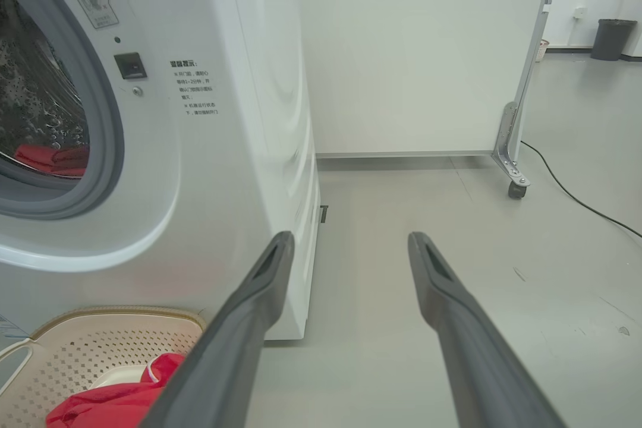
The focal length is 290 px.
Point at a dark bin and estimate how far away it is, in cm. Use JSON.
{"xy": [615, 28], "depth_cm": 209.2}
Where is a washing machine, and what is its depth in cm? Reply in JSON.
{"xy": [137, 155], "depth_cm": 29.6}
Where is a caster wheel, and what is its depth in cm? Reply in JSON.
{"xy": [518, 191], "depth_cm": 82.3}
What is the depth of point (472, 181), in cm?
91.8
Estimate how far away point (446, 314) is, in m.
0.08
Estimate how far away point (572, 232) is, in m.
0.72
